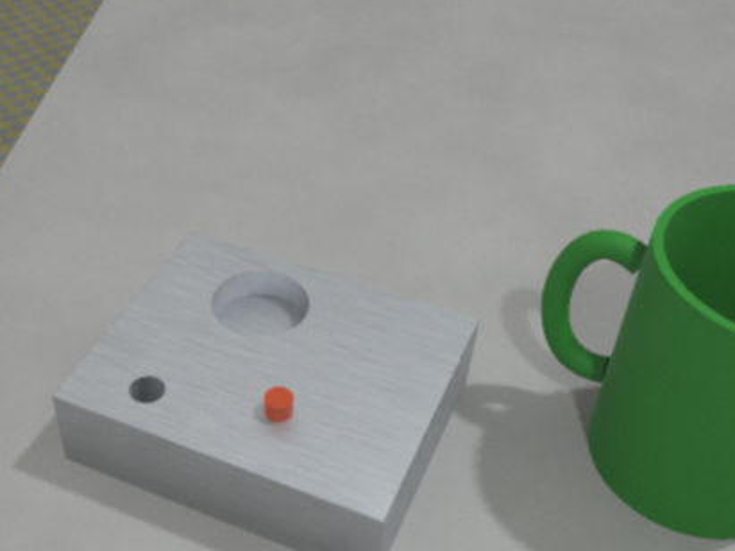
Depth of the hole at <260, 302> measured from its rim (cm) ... 1.2 cm
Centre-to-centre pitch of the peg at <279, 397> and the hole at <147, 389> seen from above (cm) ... 4.4 cm
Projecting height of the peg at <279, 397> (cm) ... 0.7 cm
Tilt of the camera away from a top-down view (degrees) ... 49 deg
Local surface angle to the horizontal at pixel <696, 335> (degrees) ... 89 deg
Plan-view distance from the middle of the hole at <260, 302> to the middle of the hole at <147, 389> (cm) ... 5.7 cm
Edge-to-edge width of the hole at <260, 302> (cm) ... 3.5 cm
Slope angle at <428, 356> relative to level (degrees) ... 0 deg
